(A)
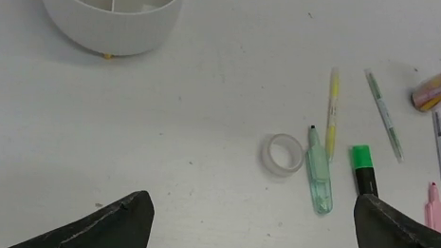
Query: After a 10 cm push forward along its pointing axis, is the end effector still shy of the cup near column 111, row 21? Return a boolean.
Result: true
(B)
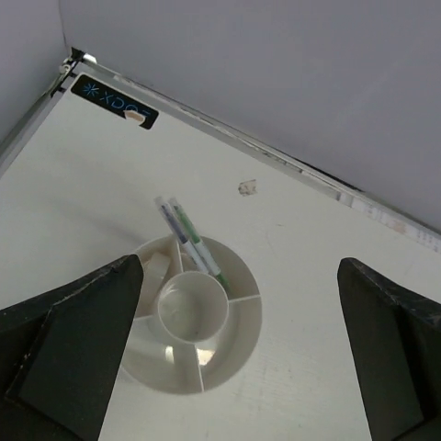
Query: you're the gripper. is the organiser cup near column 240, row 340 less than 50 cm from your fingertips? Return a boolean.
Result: true
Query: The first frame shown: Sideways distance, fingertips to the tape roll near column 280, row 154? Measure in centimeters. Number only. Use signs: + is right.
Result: 2.3
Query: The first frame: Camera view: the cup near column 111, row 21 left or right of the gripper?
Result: left
